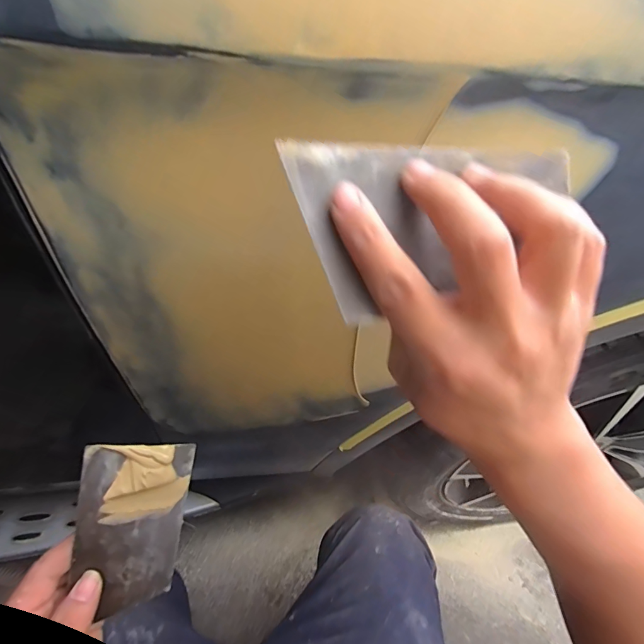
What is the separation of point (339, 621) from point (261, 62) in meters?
0.60

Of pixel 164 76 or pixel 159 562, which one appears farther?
pixel 159 562

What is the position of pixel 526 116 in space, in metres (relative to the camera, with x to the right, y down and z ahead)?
(0.113, -0.114, 0.217)

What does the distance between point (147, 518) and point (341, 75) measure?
1.011 ft

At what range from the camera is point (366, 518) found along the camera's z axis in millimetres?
610

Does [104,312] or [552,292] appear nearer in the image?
[552,292]

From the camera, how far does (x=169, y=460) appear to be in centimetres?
27.4

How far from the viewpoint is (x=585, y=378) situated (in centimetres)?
43.7

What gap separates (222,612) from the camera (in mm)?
779

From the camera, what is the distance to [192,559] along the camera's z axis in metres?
0.84

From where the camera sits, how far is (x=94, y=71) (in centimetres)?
17.9

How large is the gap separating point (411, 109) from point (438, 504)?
70.6cm

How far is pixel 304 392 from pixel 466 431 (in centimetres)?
20.9

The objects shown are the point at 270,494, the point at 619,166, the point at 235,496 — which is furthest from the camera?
the point at 270,494

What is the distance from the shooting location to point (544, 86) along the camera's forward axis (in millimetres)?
209

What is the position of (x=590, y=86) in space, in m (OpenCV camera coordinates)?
(0.147, -0.129, 0.214)

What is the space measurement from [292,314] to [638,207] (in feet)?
0.81

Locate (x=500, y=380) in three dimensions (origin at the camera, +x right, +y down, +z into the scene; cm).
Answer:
(7.2, 2.4, 15.9)

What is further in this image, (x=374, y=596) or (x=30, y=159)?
(x=374, y=596)

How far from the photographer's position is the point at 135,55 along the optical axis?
17.7 cm

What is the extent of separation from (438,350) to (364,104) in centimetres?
14.0

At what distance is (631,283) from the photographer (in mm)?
291

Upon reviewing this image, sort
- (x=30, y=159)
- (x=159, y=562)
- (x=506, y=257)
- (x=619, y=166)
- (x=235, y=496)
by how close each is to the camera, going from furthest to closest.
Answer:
(x=235, y=496)
(x=159, y=562)
(x=619, y=166)
(x=30, y=159)
(x=506, y=257)
